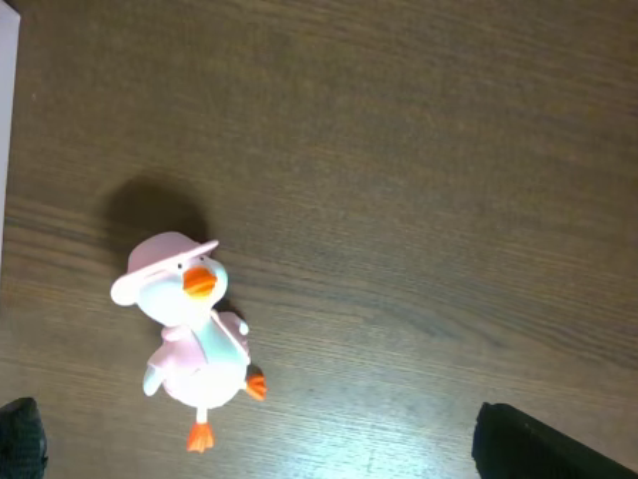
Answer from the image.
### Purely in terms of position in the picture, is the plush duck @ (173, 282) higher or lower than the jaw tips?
In the picture, the plush duck @ (173, 282) appears higher than the jaw tips.

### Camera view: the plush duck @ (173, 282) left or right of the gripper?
The answer is left.

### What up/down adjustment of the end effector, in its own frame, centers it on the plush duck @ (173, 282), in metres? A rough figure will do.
You'd move 0.05 metres down.

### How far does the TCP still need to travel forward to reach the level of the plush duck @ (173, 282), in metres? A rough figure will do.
It's 0.15 metres.

